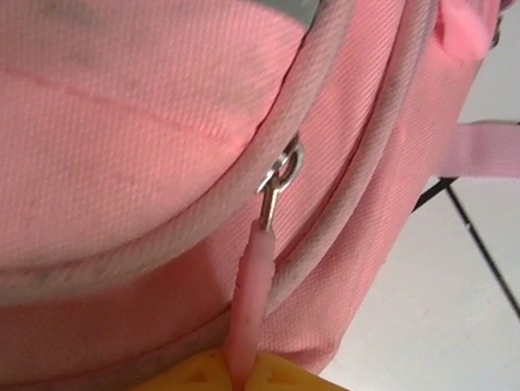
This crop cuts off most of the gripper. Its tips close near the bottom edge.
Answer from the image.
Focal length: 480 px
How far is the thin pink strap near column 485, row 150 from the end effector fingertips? About 7.1 inches.
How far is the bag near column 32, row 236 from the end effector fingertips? About 1.9 inches.
